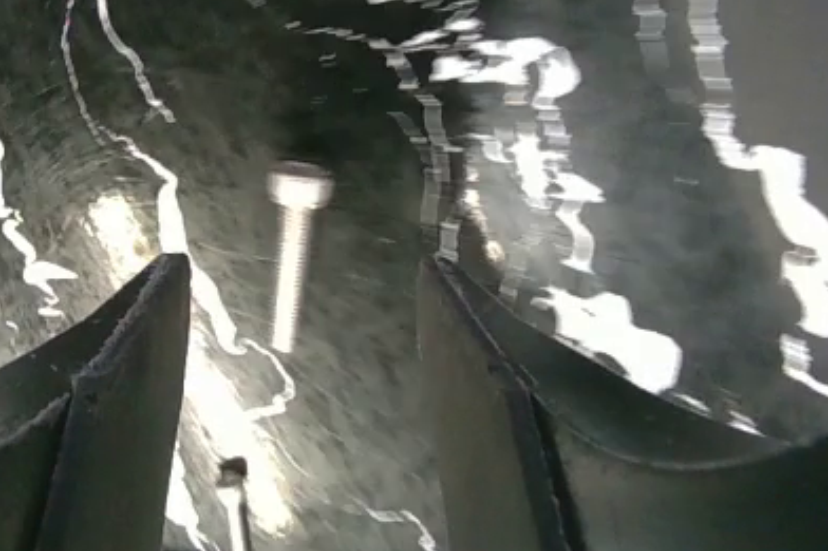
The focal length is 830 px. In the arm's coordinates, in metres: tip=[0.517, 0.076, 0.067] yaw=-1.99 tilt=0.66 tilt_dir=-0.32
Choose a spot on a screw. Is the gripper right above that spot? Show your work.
Screw: at (298, 186)
Going straight down, the gripper lands at: (318, 206)
Offset right in the image ≈ -0.005 m
Offset up in the image ≈ 0.006 m
Image right, in the arm's axes = (cos(yaw), sin(yaw)) = (cos(-1.99), sin(-1.99)) = (-0.407, -0.913)
Image up, in the arm's axes = (-sin(yaw), cos(yaw)) = (0.913, -0.407)
Move = offset right × image right + offset up × image up = -0.005 × (-0.407, -0.913) + 0.006 × (0.913, -0.407) = (0.008, 0.002) m
Goal = tip + move = (0.517, 0.076) + (0.008, 0.002) = (0.525, 0.078) m
Distance to move = √(0.008² + 0.002²) = 0.008 m
Lined up (within 0.02 m)? 0.008 < 0.02, so yes
